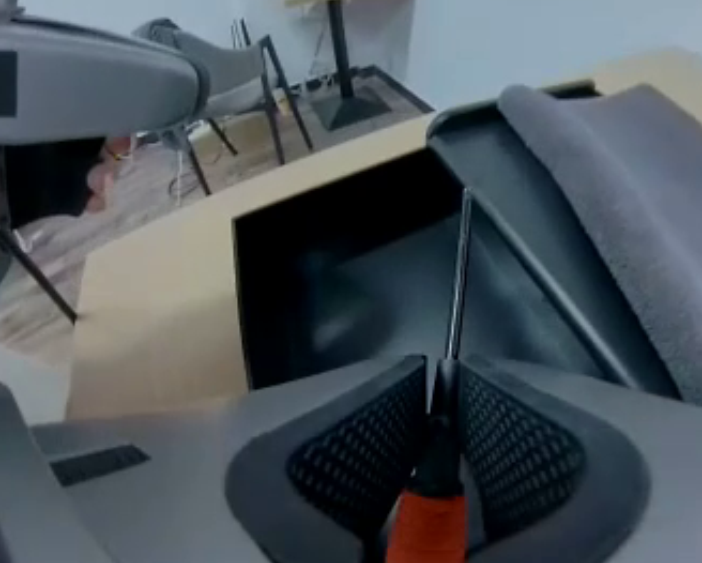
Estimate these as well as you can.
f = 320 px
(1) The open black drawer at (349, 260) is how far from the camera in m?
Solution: 0.222 m
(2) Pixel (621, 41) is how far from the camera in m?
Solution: 0.423 m
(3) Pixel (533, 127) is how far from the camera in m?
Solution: 0.140 m
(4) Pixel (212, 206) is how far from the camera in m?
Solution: 0.307 m
